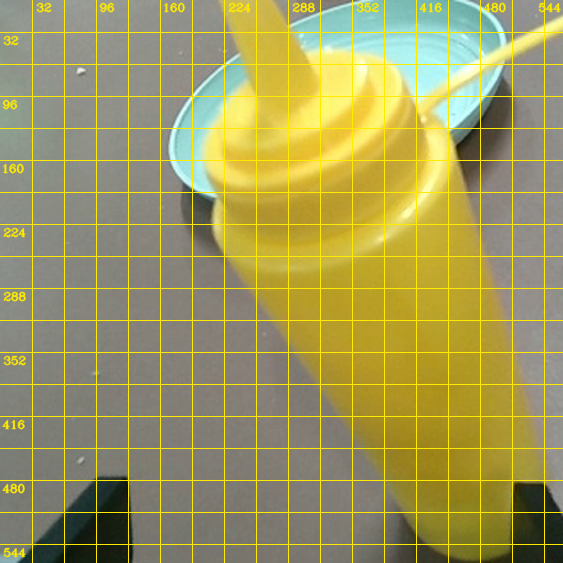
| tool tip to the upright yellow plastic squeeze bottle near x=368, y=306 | 2.7 inches |
